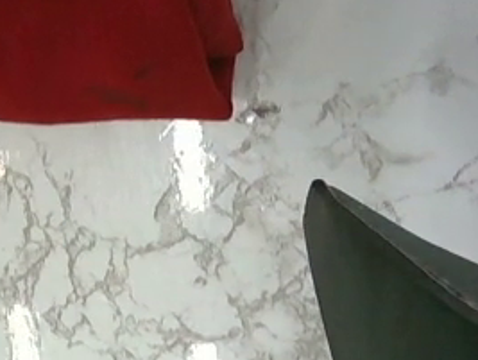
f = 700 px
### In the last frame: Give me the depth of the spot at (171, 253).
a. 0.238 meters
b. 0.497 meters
a. 0.238 meters

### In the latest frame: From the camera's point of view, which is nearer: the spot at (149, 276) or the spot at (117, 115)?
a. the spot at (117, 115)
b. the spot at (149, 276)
a. the spot at (117, 115)

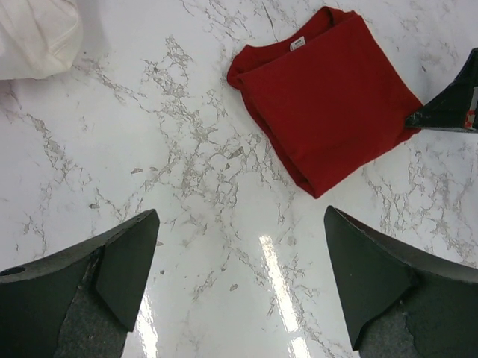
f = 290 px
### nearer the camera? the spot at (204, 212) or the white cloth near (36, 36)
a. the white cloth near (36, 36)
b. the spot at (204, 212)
a. the white cloth near (36, 36)

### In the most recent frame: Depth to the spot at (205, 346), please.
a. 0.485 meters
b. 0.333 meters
b. 0.333 meters

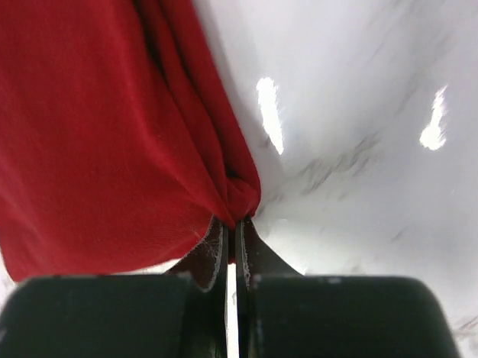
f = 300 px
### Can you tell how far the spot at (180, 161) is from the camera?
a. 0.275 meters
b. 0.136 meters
b. 0.136 meters

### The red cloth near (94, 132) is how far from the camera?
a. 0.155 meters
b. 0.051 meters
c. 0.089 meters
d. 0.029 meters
a. 0.155 meters

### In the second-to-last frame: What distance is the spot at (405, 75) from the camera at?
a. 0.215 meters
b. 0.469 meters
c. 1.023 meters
b. 0.469 meters

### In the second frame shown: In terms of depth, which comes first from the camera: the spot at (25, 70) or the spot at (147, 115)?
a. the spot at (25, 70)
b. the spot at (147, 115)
a. the spot at (25, 70)

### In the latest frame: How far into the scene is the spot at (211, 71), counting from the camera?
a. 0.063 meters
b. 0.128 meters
b. 0.128 meters

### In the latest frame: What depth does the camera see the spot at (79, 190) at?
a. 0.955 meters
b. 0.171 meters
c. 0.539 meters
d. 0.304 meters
b. 0.171 meters

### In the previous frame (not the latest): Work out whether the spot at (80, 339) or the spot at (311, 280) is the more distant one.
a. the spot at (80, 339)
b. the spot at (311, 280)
b. the spot at (311, 280)

